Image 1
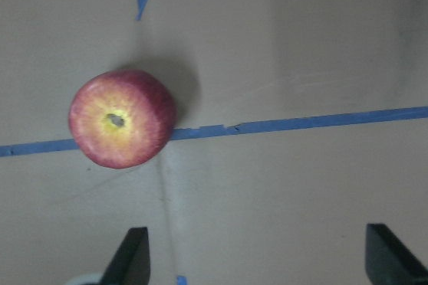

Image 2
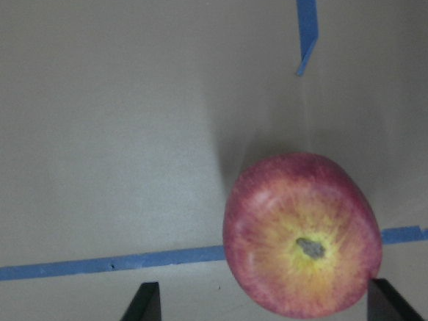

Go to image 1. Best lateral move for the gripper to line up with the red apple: left.
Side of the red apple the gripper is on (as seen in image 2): left
